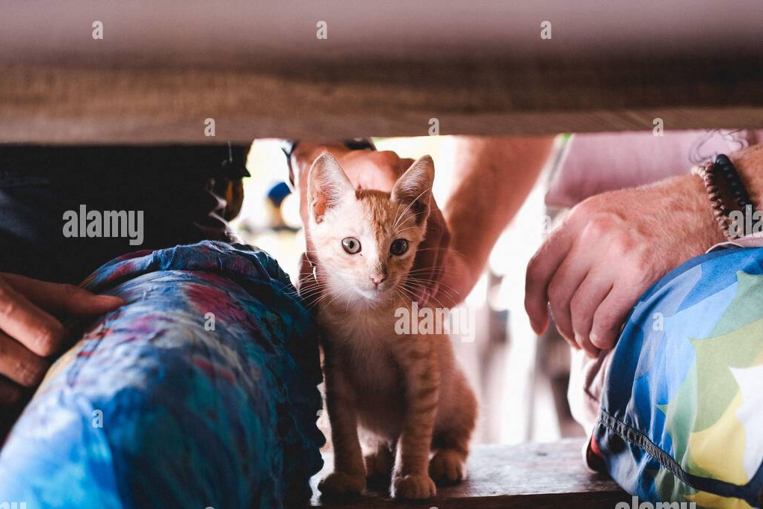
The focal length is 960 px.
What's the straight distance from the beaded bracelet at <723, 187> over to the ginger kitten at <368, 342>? Straight-line distance, the beaded bracelet at <723, 187> to the ginger kitten at <368, 342>: 26.2 cm.
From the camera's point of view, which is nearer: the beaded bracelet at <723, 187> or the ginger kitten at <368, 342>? In the comparison between the beaded bracelet at <723, 187> and the ginger kitten at <368, 342>, the closer to the camera is the beaded bracelet.
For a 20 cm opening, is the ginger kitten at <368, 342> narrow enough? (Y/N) Y.
